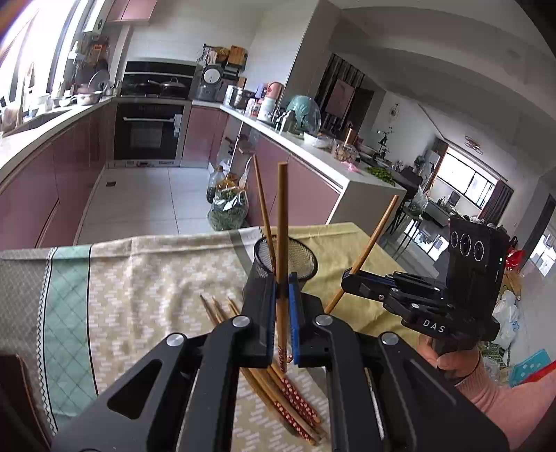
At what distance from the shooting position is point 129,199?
151.4 cm

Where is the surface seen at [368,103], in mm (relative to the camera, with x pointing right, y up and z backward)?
(1871, 2590, -3771)

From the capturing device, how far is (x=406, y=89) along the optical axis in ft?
10.343

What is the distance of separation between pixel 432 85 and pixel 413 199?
2.098 meters

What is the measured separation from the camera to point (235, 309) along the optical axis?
0.962ft

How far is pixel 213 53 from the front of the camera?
1922 mm

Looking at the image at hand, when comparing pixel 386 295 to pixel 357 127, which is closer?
pixel 386 295

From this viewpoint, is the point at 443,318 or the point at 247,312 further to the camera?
the point at 443,318

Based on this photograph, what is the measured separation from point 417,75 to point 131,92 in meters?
3.928

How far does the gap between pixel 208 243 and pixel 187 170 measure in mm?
2214

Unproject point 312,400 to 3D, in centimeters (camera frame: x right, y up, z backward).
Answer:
(4.2, -22.8, -20.6)

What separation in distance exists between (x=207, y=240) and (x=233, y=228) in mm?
1140

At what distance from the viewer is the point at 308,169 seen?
3.313 ft

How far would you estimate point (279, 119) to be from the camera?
1379mm

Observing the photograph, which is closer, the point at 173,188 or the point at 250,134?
the point at 250,134

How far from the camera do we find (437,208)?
3840 millimetres

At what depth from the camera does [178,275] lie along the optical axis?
307 mm
